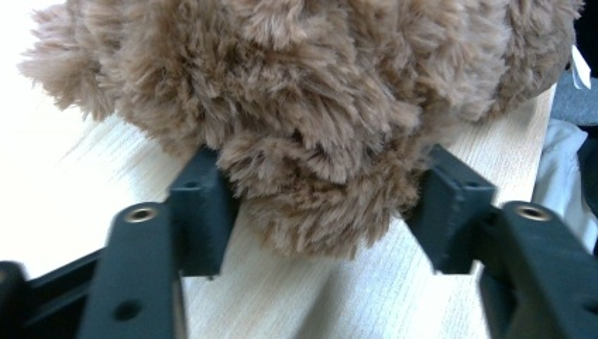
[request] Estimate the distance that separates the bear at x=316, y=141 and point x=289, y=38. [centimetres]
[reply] 2.6 cm.
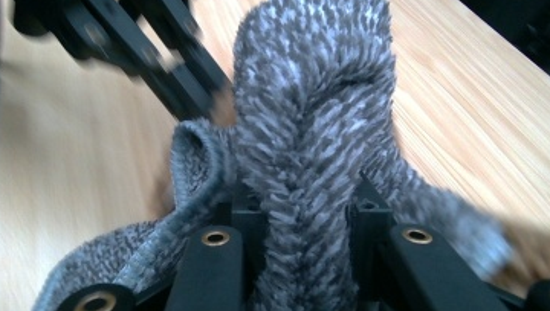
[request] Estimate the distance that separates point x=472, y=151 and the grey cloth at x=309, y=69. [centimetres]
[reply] 29.9 cm.
